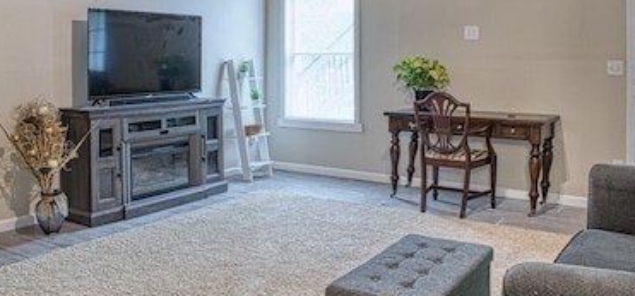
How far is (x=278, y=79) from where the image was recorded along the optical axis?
24.2 ft

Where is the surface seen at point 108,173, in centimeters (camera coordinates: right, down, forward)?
(-162, 20, 502)

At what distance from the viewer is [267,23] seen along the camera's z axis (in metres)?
7.37

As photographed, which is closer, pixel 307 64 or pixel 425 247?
pixel 425 247

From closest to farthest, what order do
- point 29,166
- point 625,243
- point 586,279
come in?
point 586,279
point 625,243
point 29,166

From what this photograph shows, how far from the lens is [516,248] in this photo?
433cm

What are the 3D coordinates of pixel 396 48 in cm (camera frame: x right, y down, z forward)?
(77, -97, 661)

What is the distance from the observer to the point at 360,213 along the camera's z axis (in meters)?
5.36

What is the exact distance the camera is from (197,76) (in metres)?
6.13

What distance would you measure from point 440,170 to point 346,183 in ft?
3.10

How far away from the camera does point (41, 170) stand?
4.61m

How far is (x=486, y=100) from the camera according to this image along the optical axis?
613 centimetres

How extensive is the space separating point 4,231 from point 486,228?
3531mm

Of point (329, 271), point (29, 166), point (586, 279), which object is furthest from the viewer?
point (29, 166)

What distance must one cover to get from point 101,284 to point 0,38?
2.18m

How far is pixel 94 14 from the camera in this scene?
5.06 meters

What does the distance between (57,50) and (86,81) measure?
365mm

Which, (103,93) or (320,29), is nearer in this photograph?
(103,93)

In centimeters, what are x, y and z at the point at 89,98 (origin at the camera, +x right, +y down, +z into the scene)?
(-178, -39, 509)

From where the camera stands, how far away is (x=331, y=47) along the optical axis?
23.2 feet

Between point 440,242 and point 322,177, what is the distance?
13.9 feet

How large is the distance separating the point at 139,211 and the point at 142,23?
1.57 meters

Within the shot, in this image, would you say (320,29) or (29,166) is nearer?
(29,166)
